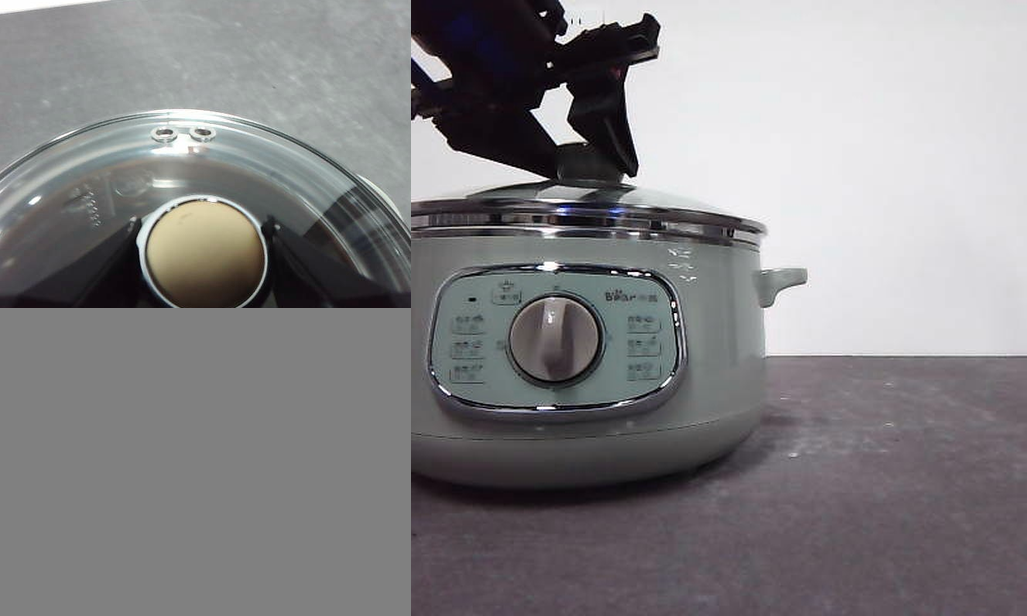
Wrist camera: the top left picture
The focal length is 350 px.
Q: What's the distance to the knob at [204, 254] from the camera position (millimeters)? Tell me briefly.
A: The knob at [204, 254] is at a depth of 105 millimeters.
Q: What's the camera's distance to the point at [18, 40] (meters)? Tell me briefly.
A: The point at [18, 40] lies at roughly 0.508 meters from the camera.
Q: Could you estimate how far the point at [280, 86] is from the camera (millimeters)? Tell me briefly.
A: The camera is separated from the point at [280, 86] by 480 millimeters.
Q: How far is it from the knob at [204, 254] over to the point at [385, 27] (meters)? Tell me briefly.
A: As the crow flies, the knob at [204, 254] to the point at [385, 27] is 0.634 meters.
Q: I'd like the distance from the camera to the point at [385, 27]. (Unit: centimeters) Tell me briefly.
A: The point at [385, 27] has a depth from the camera of 60.4 centimeters.
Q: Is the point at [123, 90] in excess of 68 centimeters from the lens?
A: no
